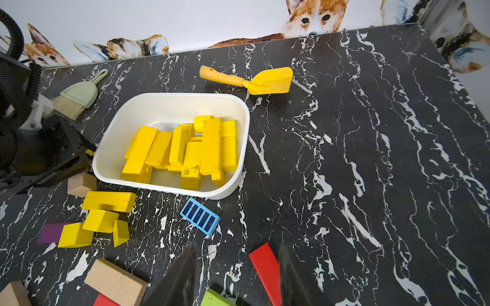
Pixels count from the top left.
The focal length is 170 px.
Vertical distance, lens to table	27.3 centimetres.
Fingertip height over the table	16.7 centimetres.
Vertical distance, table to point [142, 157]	4.6 centimetres.
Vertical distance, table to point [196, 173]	3.3 centimetres.
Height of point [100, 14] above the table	8.7 centimetres.
